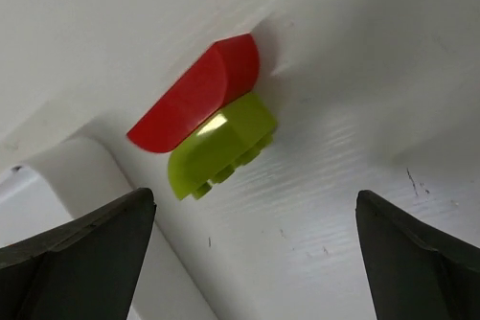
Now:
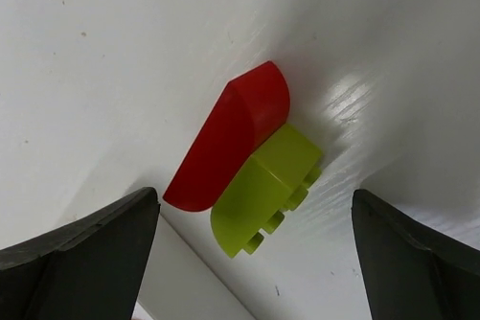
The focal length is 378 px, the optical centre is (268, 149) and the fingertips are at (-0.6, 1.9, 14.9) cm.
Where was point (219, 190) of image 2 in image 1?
[181, 137]
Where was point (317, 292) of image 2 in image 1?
[246, 247]
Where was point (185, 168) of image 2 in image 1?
[153, 112]
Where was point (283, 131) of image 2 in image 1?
[247, 97]
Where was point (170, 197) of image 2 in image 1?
[133, 136]
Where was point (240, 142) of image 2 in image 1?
[210, 99]
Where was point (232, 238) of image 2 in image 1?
[183, 182]
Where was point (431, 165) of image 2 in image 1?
[362, 150]
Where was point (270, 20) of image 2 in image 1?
out of view
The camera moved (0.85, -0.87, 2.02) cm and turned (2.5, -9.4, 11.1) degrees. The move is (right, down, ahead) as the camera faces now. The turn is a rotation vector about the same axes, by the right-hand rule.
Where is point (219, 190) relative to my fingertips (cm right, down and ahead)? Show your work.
Same point in image 1: (181, 137)
Lens distortion: small
Without the rotation = (181, 137) rotated by (-2.5, 9.4, -11.1) degrees = (245, 164)
Disparity in x = 245 - 219 = 26 px
Pixels from centre = 245 - 268 = -23 px
Depth = (focal length * move right - pixels from centre * move ahead) / disparity = (378 * 0.85 - (-23) * 2.02) / 26 = (321.3 - (-46.46)) / 26 = 367.76 / 26 = 14.1 cm
Right of the camera = (x - centre x) * depth / focal length = (219 - 268) * 14.1 / 378 = -1.8 cm
Down from the camera = (y - centre y) * depth / focal length = (190 - 149) * 14.1 / 378 = 1.5 cm
From the fingertips = (right, down, depth) - fingertips = (-1.8, 1.5, 14.1) - (-0.6, 1.9, 14.9) = (-1.2, -0.4, -0.8) cm
Between the fingers? yes
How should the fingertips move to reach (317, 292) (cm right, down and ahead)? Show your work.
Same point in image 1: (246, 247)
Lens distortion: small
Without the rotation = (246, 247) rotated by (-2.5, 9.4, -11.1) degrees = (329, 262)
Disparity in y = 262 - 292 = -30 px
Pixels from centre = 262 - 149 = 113 px
Depth = (focal length * move down - pixels from centre * move ahead) / disparity = (378 * (-0.87) - 113 * 2.02) / (-30) = (-328.86 - 228.26) / (-30) = -557.12 / (-30) = 18.6 cm
Right of the camera = (x - centre x) * depth / focal length = (317 - 268) * 18.6 / 378 = 2.4 cm
Down from the camera = (y - centre y) * depth / focal length = (292 - 149) * 18.6 / 378 = 7.0 cm
From the fingertips = (right, down, depth) - fingertips = (2.4, 7.0, 18.6) - (-0.6, 1.9, 14.9) = (3.0, 5.1, 3.7) cm
Between the fingers? no
